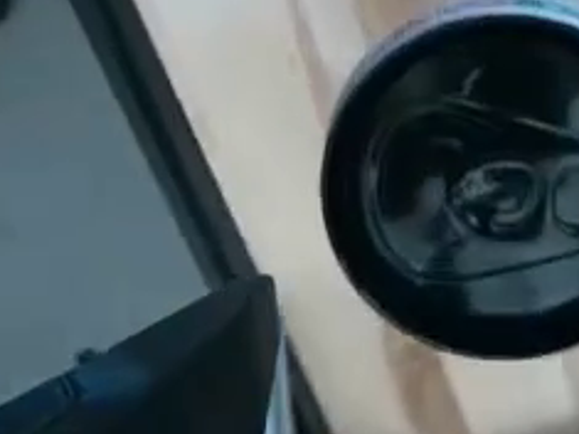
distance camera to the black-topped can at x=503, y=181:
11.3 cm
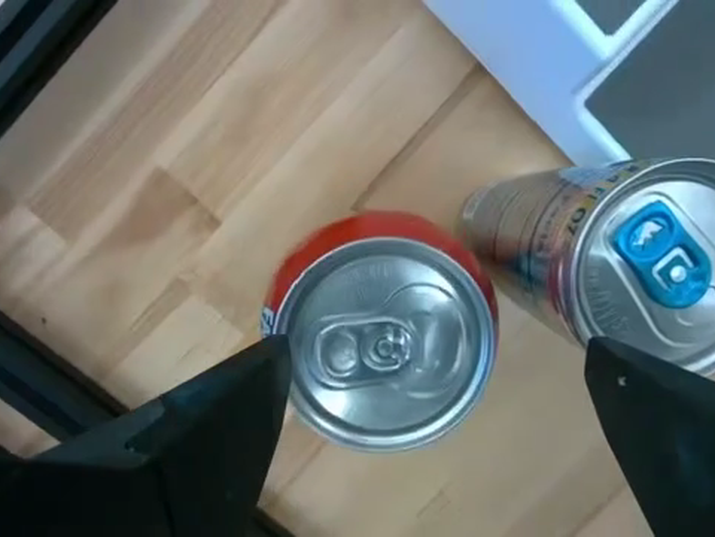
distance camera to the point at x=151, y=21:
21.5 cm
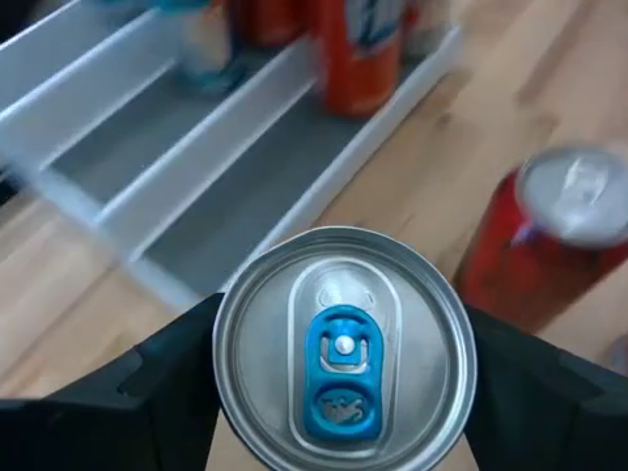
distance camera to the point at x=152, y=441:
6.0 cm
